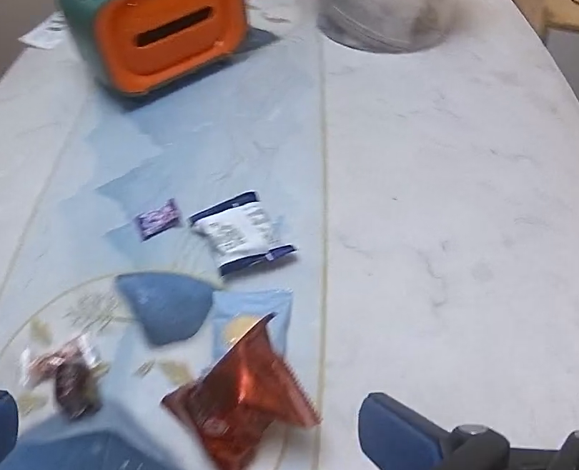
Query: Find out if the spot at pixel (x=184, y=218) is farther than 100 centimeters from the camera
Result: No.
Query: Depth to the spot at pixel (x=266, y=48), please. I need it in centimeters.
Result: The camera is 67.1 centimeters from the spot at pixel (x=266, y=48).
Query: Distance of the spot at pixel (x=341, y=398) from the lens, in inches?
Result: It's about 14.3 inches away.
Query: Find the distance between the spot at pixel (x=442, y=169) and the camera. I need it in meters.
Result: Maybe 0.506 meters.
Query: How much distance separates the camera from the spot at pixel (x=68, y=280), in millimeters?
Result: Approximately 442 millimeters.
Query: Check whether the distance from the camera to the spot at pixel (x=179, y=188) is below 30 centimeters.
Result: No.
